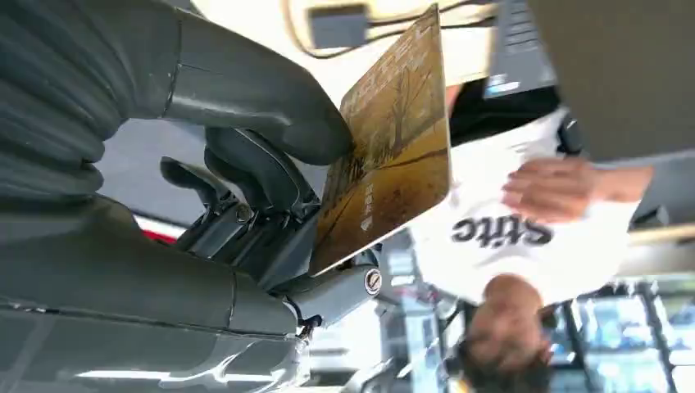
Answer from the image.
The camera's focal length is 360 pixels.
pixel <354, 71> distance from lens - 50.3 cm
